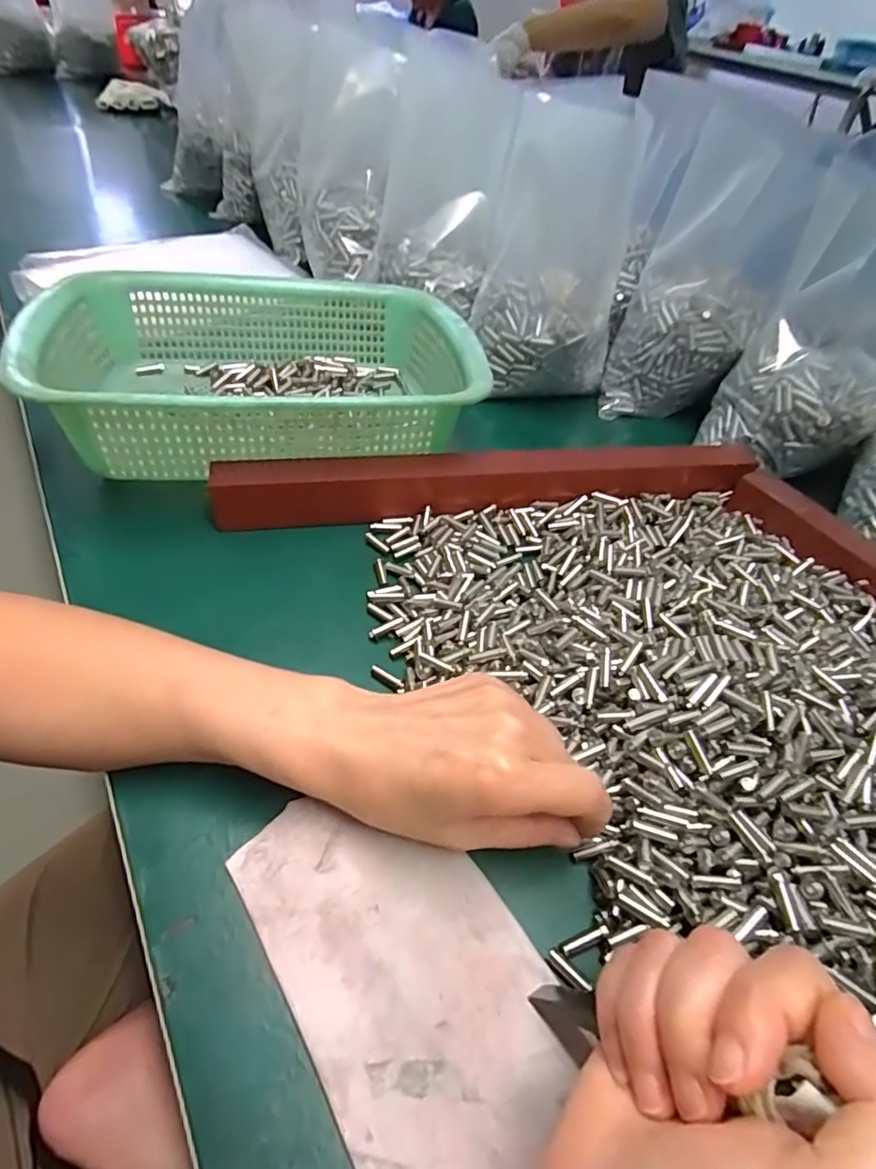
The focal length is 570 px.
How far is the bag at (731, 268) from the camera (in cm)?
50.2
